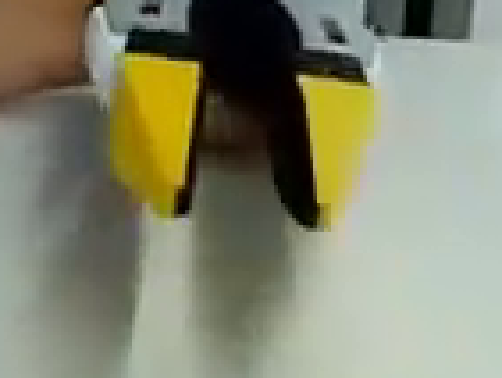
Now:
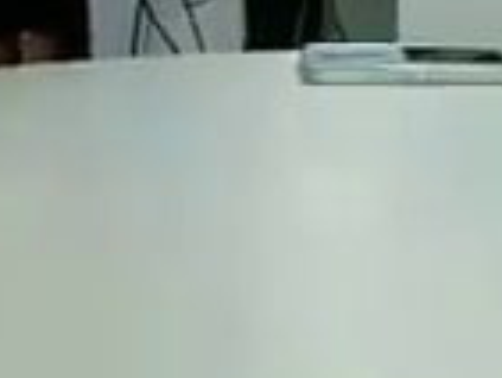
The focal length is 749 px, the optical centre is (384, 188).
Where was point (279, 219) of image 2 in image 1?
out of view
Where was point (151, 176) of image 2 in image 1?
out of view
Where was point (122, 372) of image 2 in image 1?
out of view
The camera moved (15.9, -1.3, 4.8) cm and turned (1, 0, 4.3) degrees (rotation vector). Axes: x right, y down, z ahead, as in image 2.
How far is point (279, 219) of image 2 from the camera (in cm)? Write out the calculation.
Same point in image 1: out of view, so can't triangulate
Depth by eye ≈ 25.3 cm
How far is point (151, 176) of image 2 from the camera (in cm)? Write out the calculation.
Same point in image 1: out of view, so can't triangulate
Depth by eye ≈ 28.9 cm
